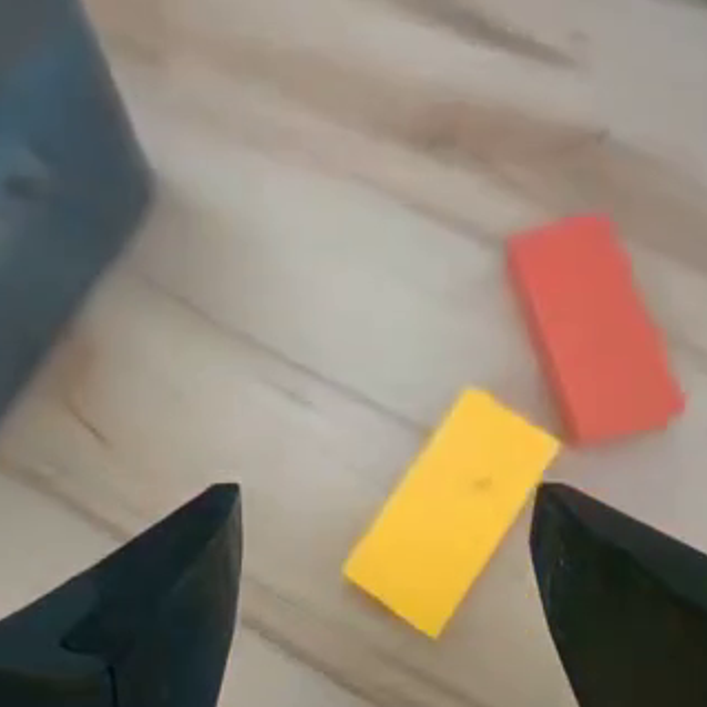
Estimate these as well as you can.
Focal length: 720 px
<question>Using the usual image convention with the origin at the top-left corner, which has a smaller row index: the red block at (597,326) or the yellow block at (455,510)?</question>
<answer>the red block</answer>
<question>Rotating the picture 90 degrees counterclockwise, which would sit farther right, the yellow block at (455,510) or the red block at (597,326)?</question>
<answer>the yellow block</answer>
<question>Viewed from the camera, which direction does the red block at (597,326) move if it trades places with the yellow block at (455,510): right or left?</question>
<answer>left</answer>
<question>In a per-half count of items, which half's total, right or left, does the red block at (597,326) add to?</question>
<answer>right</answer>
